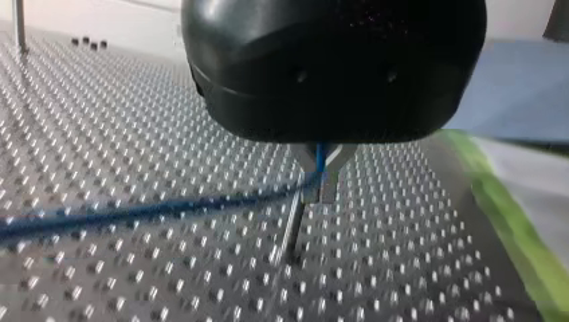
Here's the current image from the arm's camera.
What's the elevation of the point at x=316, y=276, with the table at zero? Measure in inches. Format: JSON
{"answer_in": 0.0}
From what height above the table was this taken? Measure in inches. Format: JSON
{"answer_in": 5.5}
